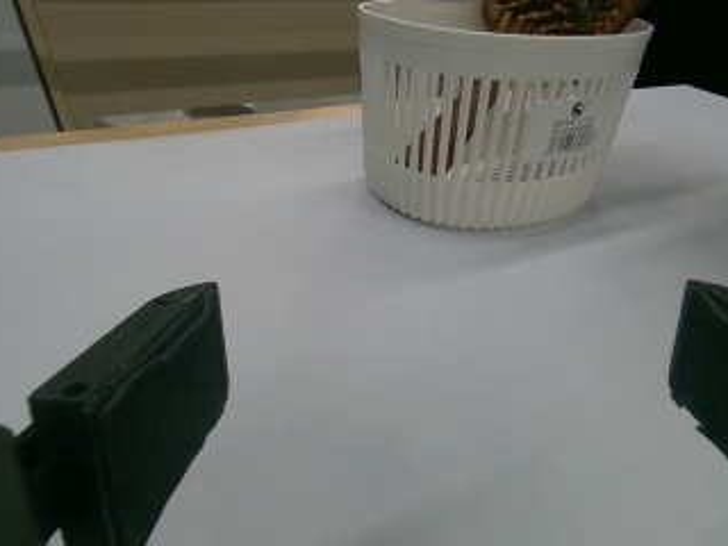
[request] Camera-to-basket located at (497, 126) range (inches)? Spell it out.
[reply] Nine inches.
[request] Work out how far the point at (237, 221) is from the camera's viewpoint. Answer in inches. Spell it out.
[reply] Eleven inches.
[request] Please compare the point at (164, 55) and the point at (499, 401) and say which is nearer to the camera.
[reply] The point at (499, 401).
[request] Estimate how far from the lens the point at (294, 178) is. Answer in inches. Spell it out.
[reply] Thirteen inches.
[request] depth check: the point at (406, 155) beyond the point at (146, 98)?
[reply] No.
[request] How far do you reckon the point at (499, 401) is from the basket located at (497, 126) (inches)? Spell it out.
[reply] Five inches.
